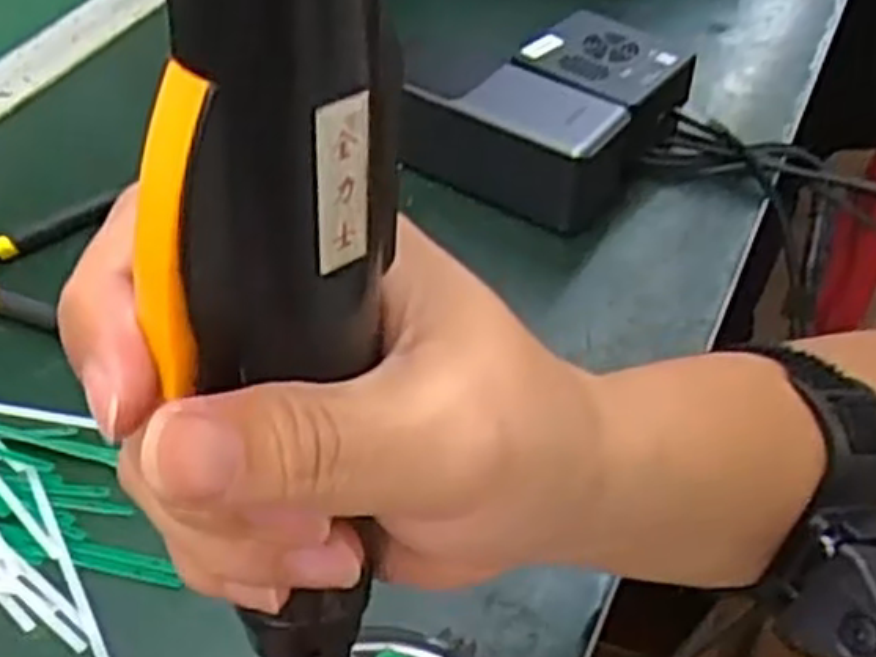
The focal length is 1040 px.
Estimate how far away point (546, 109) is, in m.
0.53
